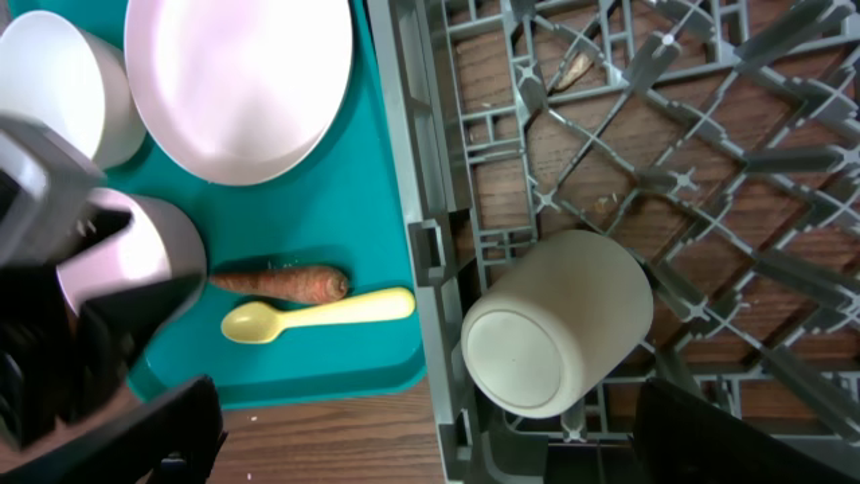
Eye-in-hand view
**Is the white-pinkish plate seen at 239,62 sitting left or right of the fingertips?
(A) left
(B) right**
(A)

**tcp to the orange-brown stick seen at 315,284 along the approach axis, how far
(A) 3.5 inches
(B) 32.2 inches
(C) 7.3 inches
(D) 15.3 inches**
(C)

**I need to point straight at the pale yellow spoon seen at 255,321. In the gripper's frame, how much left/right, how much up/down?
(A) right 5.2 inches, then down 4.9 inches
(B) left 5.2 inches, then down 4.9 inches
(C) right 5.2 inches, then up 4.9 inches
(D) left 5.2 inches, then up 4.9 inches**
(B)

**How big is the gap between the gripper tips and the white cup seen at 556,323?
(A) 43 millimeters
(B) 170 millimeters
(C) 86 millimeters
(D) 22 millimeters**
(C)

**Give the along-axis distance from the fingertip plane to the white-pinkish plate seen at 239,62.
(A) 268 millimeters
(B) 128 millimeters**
(A)

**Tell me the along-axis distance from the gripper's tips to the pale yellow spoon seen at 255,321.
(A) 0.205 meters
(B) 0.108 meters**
(A)

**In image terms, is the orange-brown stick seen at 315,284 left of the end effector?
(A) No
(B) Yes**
(B)

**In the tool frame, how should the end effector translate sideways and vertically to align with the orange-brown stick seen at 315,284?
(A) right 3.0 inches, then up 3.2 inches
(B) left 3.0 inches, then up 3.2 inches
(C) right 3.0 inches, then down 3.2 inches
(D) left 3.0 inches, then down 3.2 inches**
(D)

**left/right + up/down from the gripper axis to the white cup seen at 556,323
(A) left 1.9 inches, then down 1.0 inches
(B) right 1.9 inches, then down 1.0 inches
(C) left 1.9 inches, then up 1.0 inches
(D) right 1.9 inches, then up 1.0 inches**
(B)

